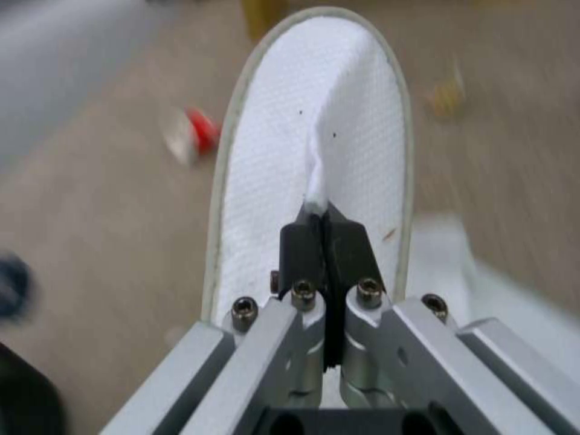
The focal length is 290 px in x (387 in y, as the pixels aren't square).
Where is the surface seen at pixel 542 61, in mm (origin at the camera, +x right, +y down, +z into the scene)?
(504, -232, 578)

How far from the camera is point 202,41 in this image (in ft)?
3.643

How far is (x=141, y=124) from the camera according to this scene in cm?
79.6

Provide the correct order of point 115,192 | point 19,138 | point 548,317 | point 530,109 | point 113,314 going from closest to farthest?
point 548,317 < point 113,314 < point 530,109 < point 115,192 < point 19,138

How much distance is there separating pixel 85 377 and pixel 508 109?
74.4 cm

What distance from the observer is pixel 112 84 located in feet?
3.439

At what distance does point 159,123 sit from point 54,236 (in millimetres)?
318

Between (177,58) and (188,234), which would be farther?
(177,58)

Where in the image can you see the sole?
[314, 121]

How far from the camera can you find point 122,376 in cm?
37.4

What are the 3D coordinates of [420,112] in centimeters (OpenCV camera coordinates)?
(25.2, -15.3, 56.5)

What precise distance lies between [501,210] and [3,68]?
7.312 ft

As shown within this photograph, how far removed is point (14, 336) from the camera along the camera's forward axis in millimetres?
451

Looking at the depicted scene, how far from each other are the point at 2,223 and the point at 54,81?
814 mm

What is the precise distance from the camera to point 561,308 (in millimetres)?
312

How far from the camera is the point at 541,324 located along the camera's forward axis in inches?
11.32

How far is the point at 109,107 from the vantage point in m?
0.924

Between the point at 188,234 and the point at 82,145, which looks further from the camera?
the point at 82,145
